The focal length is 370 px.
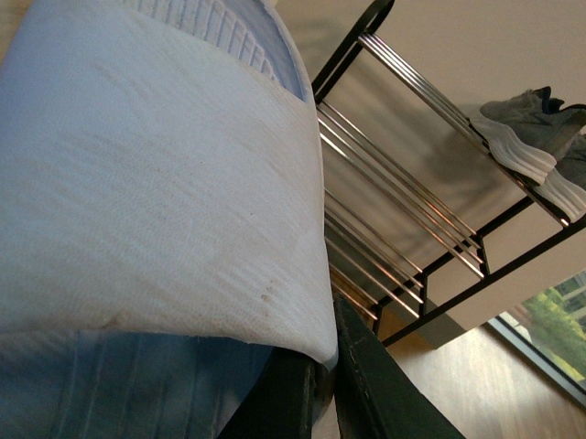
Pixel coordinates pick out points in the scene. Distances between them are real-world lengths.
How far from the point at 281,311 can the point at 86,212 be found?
3.9cm

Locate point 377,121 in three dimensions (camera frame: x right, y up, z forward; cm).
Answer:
(15.9, 19.4, 68.8)

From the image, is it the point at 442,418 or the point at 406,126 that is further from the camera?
the point at 406,126

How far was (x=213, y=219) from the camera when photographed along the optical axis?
0.066 meters

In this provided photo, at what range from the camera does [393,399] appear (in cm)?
6.3

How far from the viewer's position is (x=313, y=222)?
0.280ft

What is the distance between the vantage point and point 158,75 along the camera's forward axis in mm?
75

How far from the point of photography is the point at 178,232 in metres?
0.063

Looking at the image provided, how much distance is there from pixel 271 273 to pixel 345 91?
26.08 inches

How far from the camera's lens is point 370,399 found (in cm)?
6.3

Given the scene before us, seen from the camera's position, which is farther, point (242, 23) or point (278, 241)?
point (242, 23)

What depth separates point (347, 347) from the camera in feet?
0.242

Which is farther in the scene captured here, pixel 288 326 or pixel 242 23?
pixel 242 23

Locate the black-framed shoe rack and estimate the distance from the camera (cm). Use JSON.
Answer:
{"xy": [423, 295], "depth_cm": 69.8}

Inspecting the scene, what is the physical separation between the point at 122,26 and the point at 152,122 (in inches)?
1.08

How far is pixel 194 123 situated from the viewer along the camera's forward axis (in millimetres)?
72

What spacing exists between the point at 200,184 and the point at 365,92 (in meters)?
0.660

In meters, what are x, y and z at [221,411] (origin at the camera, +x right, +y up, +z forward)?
(-0.018, -0.047, 0.091)
